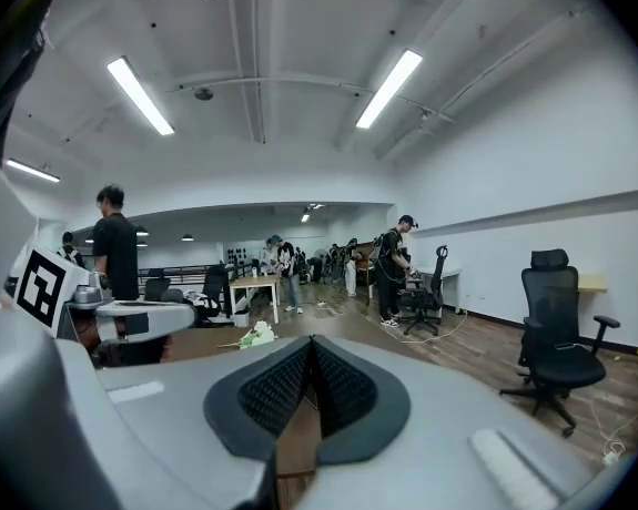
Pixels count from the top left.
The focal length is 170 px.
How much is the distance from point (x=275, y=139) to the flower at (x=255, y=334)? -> My estimate is 3.36 m.
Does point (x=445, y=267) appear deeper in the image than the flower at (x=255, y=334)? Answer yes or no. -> yes
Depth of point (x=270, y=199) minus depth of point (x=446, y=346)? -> Point (x=270, y=199) sits 1.28 m further back.
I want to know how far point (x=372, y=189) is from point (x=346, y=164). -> Just about 0.73 m.
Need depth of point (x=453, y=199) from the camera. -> 2.24 m, roughly.
